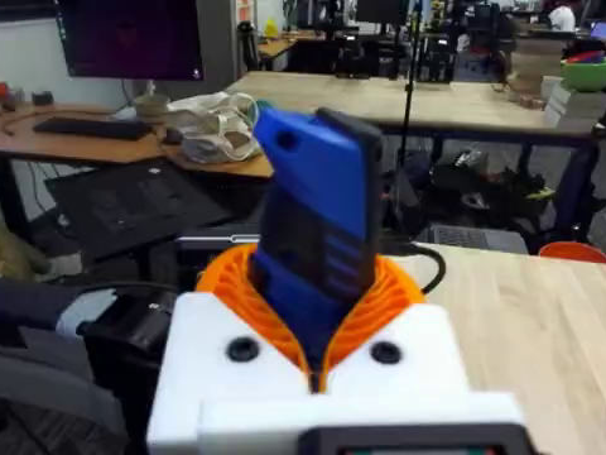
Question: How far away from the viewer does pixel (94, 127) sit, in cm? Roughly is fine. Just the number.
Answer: 166

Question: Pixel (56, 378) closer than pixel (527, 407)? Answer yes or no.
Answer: Yes

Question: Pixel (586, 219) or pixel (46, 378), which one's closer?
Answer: pixel (46, 378)

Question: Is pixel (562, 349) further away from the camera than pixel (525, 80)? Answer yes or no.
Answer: No

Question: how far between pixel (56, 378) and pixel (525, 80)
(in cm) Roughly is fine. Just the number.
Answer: 238

